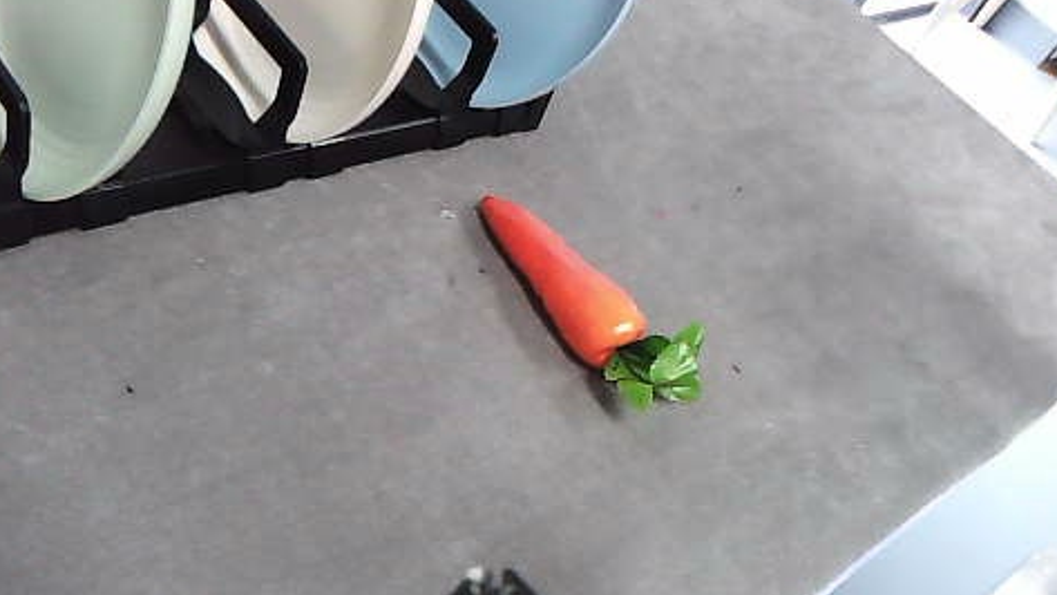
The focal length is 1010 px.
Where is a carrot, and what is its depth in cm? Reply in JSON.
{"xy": [597, 318], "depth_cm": 55.0}
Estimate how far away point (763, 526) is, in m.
0.544
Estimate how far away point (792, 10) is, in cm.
95.9
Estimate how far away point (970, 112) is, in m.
0.950
